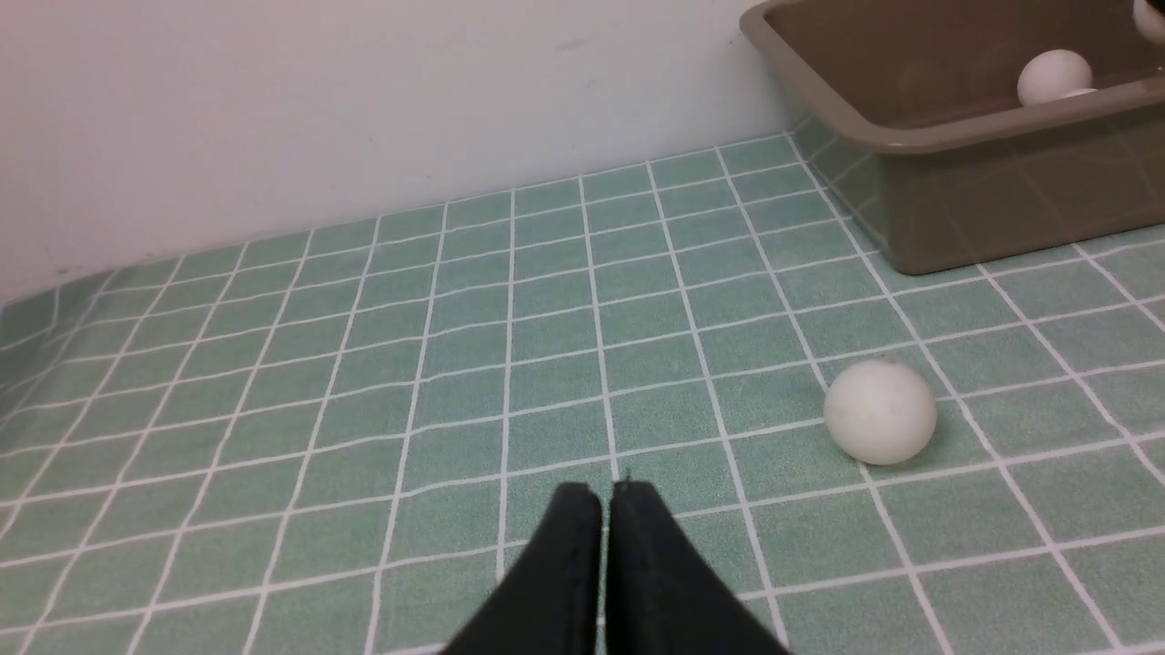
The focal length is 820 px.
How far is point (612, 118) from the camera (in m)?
0.538
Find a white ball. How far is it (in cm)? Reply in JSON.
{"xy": [879, 397], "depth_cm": 30.4}
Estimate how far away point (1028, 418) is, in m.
0.321
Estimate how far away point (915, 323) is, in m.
0.376
